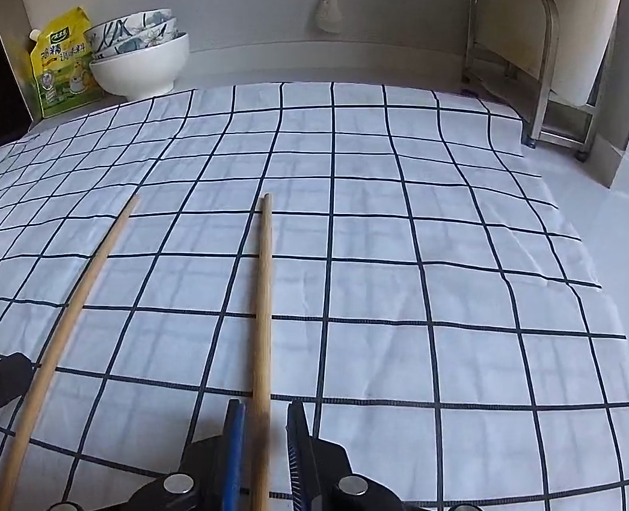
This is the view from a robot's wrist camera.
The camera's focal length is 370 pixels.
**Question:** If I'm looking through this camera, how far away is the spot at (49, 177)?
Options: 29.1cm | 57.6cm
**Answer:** 29.1cm

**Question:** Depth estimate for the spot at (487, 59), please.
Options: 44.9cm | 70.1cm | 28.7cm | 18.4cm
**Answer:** 44.9cm

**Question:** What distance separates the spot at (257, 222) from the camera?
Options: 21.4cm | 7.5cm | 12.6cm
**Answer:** 21.4cm

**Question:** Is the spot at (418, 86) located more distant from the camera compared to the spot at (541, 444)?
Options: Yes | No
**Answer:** Yes

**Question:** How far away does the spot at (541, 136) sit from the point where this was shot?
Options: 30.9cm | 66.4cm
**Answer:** 30.9cm

